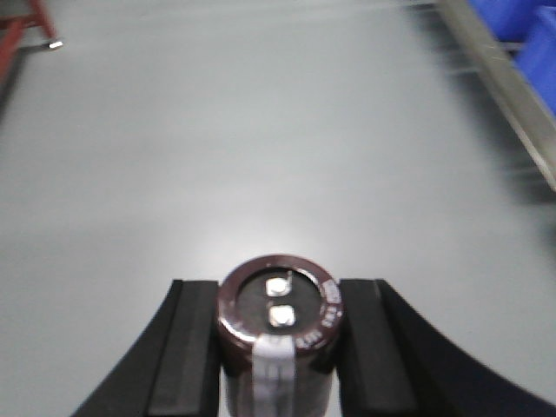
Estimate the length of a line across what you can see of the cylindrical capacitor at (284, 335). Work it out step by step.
Physical size ≈ 2.9 cm
Endpoints: (221, 335), (337, 335)
Size in the image = 337 - 221 = 116 px
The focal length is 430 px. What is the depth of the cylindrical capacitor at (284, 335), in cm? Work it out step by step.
Distance from the camera = focal length * physical size / size in the image = 430 * 2.9 / 116 = 10.8 cm
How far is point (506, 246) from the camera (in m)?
1.270
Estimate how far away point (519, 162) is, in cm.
145.4
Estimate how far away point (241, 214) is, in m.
1.381
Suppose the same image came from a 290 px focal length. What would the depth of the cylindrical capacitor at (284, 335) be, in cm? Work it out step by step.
Distance from the camera = focal length * physical size / size in the image = 290 * 2.9 / 116 = 7.2 cm
